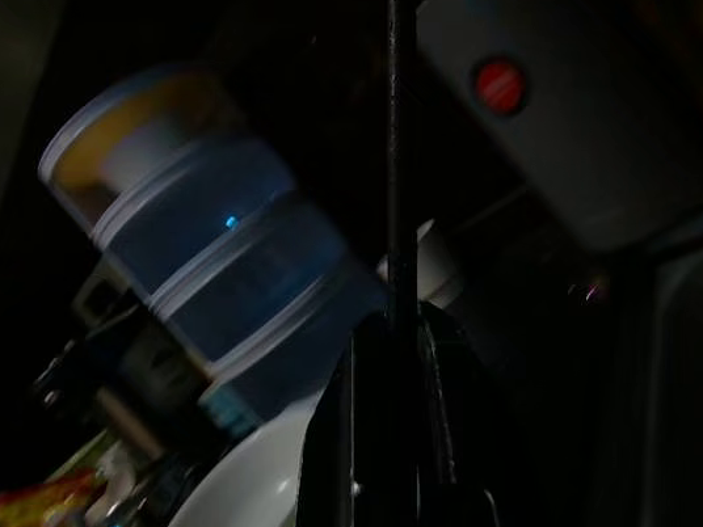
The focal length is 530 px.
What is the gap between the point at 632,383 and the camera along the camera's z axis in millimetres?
300

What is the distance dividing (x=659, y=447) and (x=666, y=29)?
0.303 m

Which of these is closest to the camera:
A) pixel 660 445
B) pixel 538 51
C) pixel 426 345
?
pixel 426 345

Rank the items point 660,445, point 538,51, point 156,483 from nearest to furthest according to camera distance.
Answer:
point 660,445 → point 538,51 → point 156,483

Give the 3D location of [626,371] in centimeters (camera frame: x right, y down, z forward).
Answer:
(16.0, 6.3, 30.8)

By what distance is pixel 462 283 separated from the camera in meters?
0.607

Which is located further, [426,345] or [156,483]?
[156,483]

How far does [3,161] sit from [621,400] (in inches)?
34.19

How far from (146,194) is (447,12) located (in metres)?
0.381

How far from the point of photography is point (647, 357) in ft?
1.047

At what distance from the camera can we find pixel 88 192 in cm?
64.7

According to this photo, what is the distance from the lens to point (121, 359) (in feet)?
2.802

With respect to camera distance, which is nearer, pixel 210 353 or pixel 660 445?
pixel 660 445

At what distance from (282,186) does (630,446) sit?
1.630 ft

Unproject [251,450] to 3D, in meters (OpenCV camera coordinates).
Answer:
(-0.078, 0.145, 0.418)

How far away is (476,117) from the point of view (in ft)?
1.432

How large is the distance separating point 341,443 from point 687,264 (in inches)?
15.67

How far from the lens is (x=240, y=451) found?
0.422 m

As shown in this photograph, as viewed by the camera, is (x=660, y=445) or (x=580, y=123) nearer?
(x=660, y=445)

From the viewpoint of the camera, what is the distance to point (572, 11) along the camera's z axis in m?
0.374

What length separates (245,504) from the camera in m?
0.399

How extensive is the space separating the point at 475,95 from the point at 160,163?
0.365 meters

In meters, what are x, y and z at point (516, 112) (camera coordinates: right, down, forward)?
(0.128, -0.118, 0.406)
